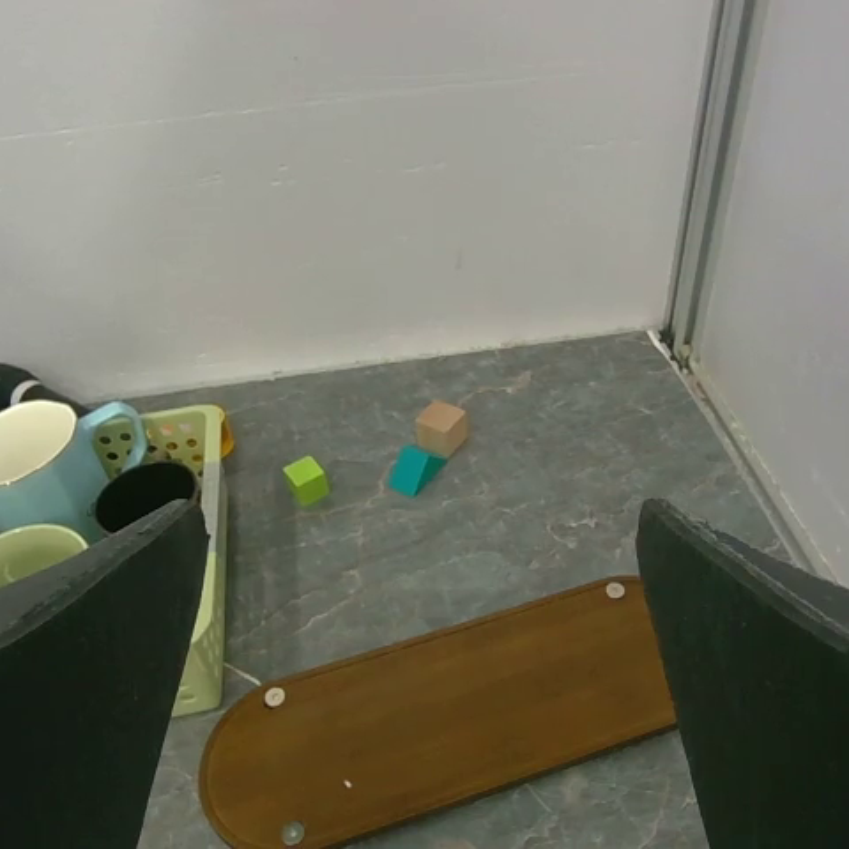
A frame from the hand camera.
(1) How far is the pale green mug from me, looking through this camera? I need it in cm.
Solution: 47 cm
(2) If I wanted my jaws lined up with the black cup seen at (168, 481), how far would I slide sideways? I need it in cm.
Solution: 17 cm left
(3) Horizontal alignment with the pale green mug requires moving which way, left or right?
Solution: Left
